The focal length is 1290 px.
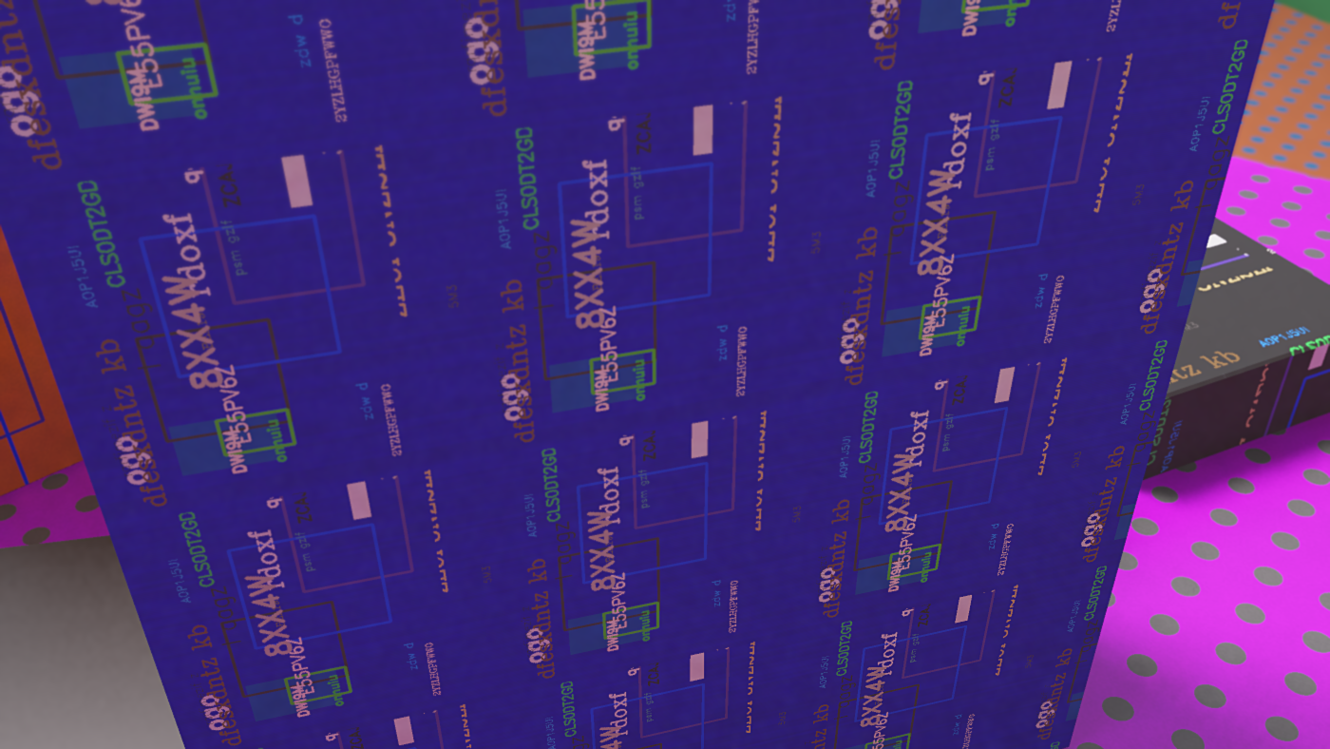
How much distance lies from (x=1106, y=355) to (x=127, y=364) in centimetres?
14.8

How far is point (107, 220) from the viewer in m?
0.152

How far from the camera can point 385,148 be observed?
15.6 cm

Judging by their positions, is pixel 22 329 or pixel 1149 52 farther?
pixel 22 329

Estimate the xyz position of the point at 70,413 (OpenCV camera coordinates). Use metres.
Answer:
(-0.076, 0.005, 0.165)

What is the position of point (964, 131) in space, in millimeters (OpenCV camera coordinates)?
(41, -33, 177)

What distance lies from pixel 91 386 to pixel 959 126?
0.120 m

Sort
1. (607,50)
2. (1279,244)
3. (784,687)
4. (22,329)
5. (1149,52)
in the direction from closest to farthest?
(607,50)
(1149,52)
(784,687)
(22,329)
(1279,244)

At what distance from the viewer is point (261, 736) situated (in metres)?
0.207

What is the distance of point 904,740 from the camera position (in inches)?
10.09

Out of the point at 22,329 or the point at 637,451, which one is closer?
the point at 637,451

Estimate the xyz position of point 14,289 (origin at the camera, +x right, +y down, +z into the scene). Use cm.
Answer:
(-16.2, -2.1, 32.0)

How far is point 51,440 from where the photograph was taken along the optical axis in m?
0.345

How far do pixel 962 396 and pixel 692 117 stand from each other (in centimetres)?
7.1

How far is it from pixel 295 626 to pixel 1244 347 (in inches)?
10.33

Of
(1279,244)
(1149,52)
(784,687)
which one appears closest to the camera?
(1149,52)

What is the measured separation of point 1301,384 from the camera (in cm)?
35.2

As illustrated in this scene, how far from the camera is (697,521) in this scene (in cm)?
20.6

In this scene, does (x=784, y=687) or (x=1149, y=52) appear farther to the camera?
(x=784, y=687)

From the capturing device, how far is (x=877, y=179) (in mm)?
178

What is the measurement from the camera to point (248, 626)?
194mm

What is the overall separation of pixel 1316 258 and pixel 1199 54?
11.67 inches

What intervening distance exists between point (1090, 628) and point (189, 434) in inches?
6.77
